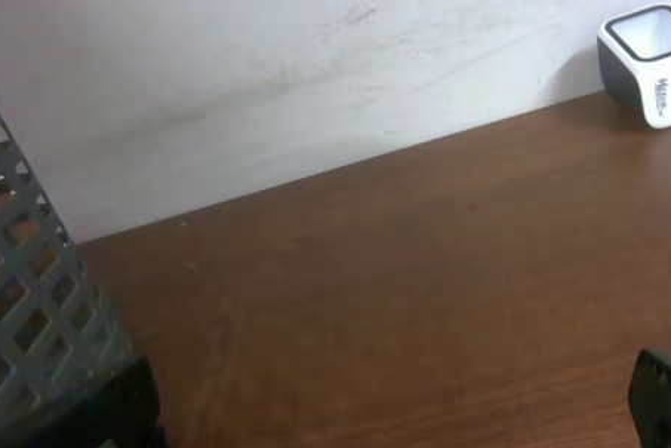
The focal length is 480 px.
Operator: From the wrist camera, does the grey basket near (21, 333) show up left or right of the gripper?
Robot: left
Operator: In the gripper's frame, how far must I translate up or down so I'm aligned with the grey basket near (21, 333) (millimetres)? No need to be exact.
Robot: down by 105 mm
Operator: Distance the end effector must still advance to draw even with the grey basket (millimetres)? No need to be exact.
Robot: 136 mm
